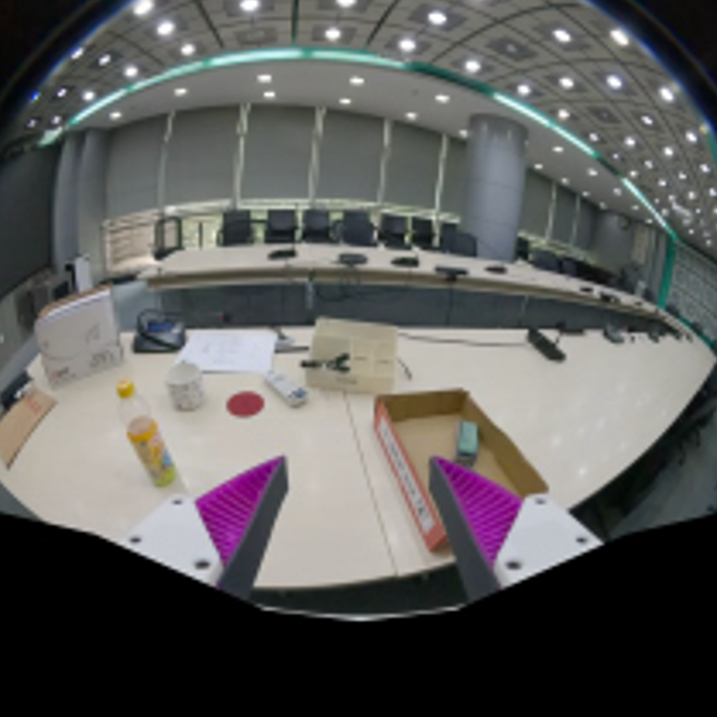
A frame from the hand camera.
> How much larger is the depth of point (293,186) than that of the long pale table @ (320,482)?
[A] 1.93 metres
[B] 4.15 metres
B
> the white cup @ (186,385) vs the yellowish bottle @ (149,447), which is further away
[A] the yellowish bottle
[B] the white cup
B
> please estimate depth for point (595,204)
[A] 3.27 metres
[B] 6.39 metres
B
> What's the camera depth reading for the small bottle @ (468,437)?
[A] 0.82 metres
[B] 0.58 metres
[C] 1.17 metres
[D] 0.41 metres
B
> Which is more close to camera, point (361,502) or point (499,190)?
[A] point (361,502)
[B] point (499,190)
A
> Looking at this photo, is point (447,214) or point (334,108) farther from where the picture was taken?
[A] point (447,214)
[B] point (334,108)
A
